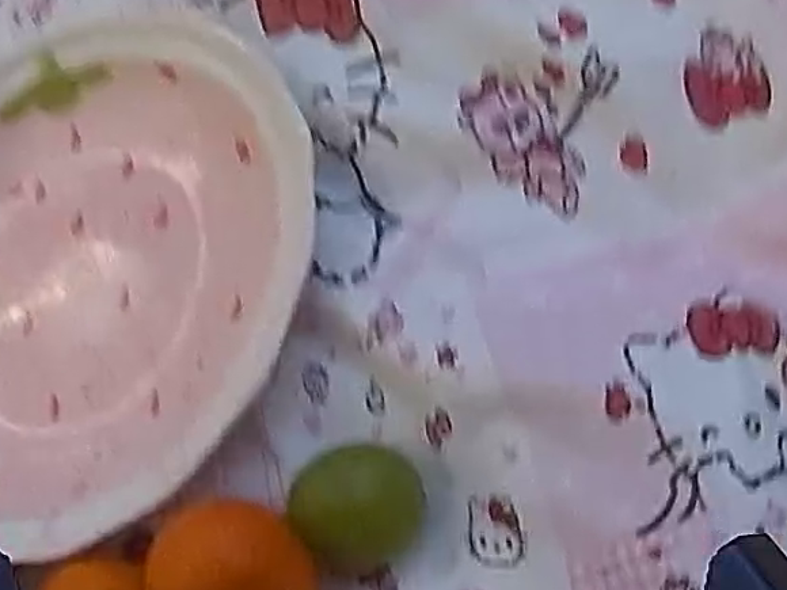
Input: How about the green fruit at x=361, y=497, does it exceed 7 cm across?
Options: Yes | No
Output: No
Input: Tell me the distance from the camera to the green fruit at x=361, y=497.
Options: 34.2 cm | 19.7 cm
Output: 19.7 cm
